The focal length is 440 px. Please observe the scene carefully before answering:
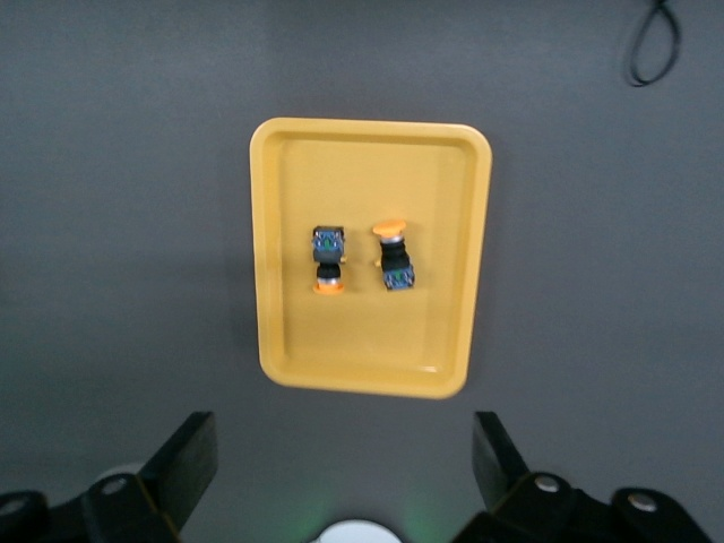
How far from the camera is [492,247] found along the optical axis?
1.717 feet

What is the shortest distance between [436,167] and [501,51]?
0.449 ft

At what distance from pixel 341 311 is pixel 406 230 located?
0.14 metres

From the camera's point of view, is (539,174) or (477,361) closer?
(539,174)

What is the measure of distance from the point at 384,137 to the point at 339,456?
1.474ft

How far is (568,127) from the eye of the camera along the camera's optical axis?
475 millimetres

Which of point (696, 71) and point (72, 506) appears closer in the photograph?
point (72, 506)

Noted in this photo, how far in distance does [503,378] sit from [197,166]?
47.2 centimetres

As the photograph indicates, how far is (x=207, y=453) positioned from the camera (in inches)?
5.75

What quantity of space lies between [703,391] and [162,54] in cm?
77.5

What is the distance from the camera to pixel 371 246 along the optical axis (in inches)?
21.17

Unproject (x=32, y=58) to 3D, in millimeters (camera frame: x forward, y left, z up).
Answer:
(513, 393, 254)

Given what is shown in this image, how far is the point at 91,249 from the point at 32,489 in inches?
17.97

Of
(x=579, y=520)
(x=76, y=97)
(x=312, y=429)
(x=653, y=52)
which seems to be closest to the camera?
(x=579, y=520)

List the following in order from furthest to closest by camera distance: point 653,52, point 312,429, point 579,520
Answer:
1. point 312,429
2. point 653,52
3. point 579,520

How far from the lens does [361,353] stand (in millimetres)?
584

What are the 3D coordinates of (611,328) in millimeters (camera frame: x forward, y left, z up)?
(538, -305, -69)

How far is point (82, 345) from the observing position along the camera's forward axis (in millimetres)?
627

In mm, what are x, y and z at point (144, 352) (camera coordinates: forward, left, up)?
(619, 314, -113)

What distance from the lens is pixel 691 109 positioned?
1.500 feet

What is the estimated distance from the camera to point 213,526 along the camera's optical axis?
706mm

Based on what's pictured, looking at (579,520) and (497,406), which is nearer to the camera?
(579,520)

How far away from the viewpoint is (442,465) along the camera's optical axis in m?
0.62
